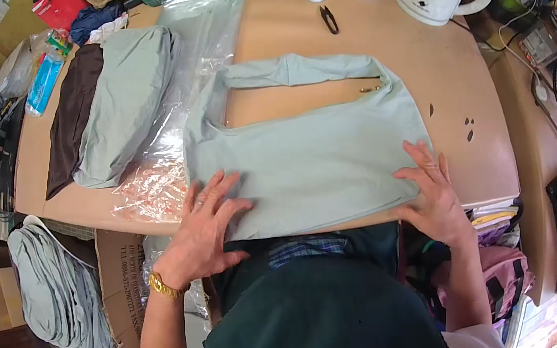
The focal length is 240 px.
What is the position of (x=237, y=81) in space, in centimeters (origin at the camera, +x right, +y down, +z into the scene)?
(-7.1, -15.3, 38.3)

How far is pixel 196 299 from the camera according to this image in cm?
71.6

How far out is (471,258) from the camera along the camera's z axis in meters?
0.25

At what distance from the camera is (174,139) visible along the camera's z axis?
40.6 centimetres

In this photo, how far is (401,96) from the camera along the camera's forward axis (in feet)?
1.18

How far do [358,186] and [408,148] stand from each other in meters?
0.10

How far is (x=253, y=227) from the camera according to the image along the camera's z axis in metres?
0.34

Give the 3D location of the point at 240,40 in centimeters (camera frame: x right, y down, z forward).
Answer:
(-8.3, -26.5, 43.3)

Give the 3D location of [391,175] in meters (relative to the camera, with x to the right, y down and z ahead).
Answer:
(0.169, 0.003, 0.341)

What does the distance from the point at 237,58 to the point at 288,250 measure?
0.37 metres

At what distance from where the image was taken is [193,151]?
1.228 feet

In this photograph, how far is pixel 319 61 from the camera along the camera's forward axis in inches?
14.71

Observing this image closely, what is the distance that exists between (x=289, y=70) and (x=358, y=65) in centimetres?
11.8

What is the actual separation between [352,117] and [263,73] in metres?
0.16

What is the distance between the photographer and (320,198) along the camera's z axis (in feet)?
1.15

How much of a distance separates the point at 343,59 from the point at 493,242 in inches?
22.65

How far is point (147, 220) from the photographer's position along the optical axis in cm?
38.3

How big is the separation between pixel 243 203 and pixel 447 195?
0.28 m
